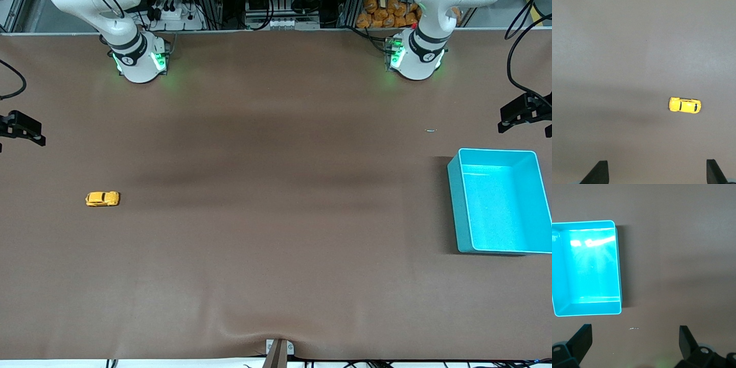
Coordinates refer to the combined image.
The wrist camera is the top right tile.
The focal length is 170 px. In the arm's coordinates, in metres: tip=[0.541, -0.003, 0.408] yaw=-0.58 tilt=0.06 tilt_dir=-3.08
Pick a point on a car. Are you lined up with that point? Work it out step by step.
Car: pixel (684, 105)
Going straight down, the gripper lands at: (670, 102)
Gap right in the picture ≈ 0.046 m
Gap up in the picture ≈ -0.010 m
Picture right, in the arm's axes = (cos(yaw), sin(yaw)) = (cos(-0.58), sin(-0.58)) = (0.836, -0.548)
Picture up, in the arm's axes = (-sin(yaw), cos(yaw)) = (0.548, 0.836)
Move = gap right * picture right + gap up * picture up = 0.046 * (0.836, -0.548) + (-0.010) * (0.548, 0.836) = (0.033, -0.034) m
Target = tip + move = (0.541, -0.003) + (0.033, -0.034) = (0.574, -0.037) m
Length of the move = sqrt(0.033^2 + (-0.034)^2) = 0.047 m
Lined up (within 0.02 m)? 0.047 >= 0.02, so no
